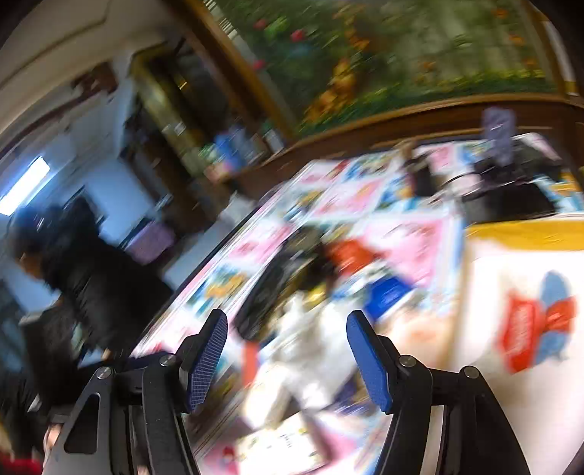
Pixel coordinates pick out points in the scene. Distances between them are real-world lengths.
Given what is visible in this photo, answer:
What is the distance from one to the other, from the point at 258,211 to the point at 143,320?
0.44 m

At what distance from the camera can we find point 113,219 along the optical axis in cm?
366.5

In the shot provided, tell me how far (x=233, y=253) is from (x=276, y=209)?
0.539 feet

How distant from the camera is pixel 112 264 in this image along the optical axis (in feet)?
1.59

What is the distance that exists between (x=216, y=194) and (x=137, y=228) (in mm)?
2795

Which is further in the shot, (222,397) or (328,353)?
(222,397)

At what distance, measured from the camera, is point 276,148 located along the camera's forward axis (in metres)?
1.68

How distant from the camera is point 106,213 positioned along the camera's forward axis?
3570 mm

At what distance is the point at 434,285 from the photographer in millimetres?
216

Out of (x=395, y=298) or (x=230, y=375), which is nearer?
(x=395, y=298)

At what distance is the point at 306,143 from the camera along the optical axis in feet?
4.85

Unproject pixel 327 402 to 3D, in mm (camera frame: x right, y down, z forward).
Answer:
(28, 123, 142)

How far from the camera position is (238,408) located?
20.6 cm

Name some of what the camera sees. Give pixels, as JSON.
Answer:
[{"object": "red label", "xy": [518, 332]}, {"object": "white tray", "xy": [526, 233]}]

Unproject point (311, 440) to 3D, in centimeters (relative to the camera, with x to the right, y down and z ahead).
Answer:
(1.7, 15.8, 13.2)

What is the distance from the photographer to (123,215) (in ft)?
12.57

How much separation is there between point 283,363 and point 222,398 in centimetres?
14.1

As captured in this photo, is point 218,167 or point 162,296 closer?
point 162,296
